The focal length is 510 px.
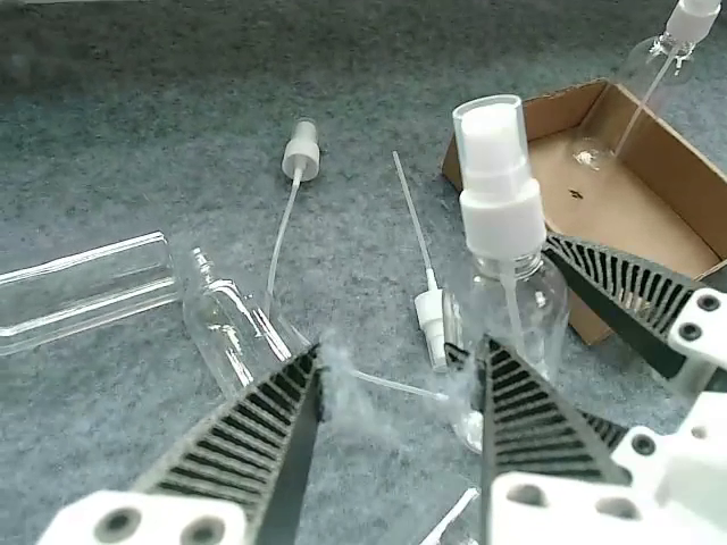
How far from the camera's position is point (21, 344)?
0.25 metres

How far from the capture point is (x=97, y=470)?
0.22 meters

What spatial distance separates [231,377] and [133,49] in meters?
0.27

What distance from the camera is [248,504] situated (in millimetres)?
81

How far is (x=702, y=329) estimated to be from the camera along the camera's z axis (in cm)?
13.9

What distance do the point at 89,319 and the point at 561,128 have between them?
0.35m

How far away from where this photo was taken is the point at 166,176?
1.041 feet

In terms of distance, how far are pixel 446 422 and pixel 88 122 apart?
0.948 feet

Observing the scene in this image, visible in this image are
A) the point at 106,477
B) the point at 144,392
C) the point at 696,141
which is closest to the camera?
the point at 106,477

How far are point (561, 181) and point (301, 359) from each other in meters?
0.30

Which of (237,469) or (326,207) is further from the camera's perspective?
(326,207)

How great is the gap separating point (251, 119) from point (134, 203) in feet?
0.34

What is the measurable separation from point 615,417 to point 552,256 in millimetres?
145

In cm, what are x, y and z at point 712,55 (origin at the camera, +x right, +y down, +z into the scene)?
(34.9, -21.8, 51.0)

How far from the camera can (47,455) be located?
0.732ft

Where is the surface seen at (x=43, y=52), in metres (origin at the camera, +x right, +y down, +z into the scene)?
(-0.226, -0.155, 0.361)

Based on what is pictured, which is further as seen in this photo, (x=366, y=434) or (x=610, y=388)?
(x=610, y=388)

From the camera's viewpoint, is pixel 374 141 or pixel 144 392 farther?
pixel 374 141

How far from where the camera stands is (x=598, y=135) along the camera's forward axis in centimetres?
39.6

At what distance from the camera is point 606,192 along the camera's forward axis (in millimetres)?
371

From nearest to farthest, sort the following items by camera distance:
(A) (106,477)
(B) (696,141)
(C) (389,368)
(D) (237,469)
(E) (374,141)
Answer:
(D) (237,469)
(A) (106,477)
(C) (389,368)
(E) (374,141)
(B) (696,141)

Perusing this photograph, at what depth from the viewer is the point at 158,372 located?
0.821 feet

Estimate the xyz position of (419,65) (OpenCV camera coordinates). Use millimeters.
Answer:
(46, -170, 422)
